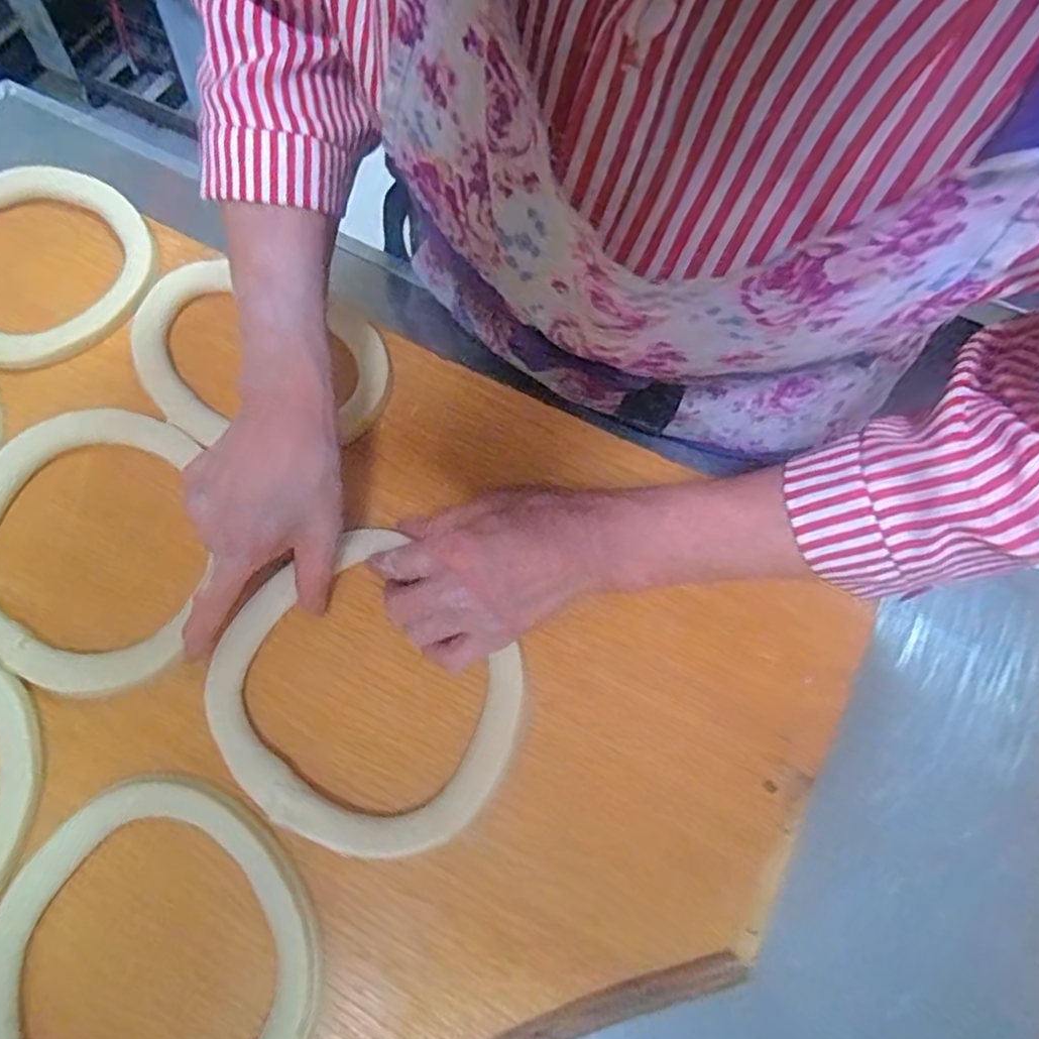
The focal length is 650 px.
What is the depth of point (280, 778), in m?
0.364
